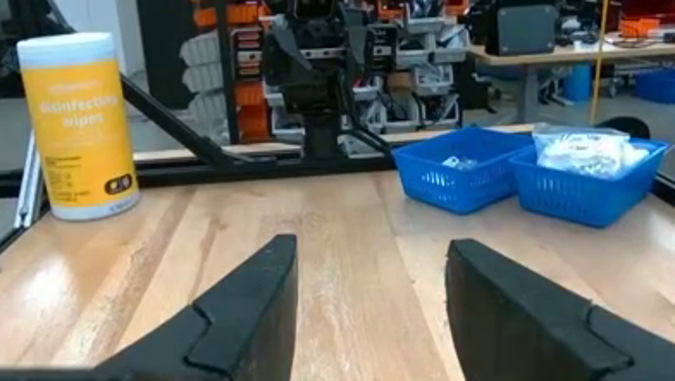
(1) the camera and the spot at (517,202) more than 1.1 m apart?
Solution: No
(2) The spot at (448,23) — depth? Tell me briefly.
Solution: 2.28 m, roughly.
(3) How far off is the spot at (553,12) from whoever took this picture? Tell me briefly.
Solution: Roughly 2.28 m.
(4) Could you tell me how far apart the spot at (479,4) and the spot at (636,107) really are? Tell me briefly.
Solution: ~2.07 m
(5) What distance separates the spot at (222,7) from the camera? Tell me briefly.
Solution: Looks like 2.56 m.
